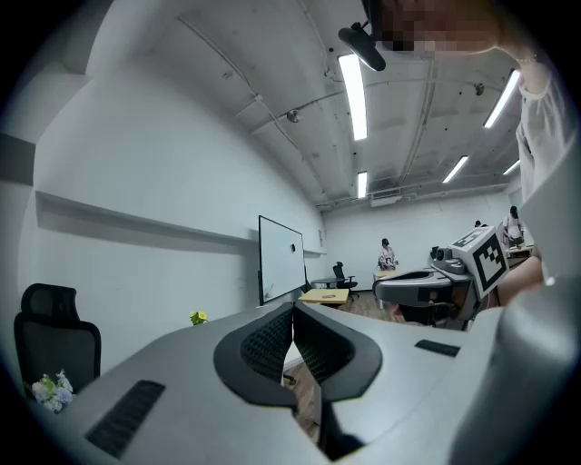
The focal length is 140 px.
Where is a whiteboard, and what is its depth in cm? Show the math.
Position in the image: (281, 258)
Edge pixels: (282, 224), (282, 295)
Span in the image = 295 - 224 = 71 px
True span ≈ 92.2 cm
Distance = focal length × true span / span in the image = 140 × 92.2 / 71 = 181.8 cm
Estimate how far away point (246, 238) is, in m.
1.42
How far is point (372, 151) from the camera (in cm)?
266.8
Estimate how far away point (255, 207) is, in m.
1.66
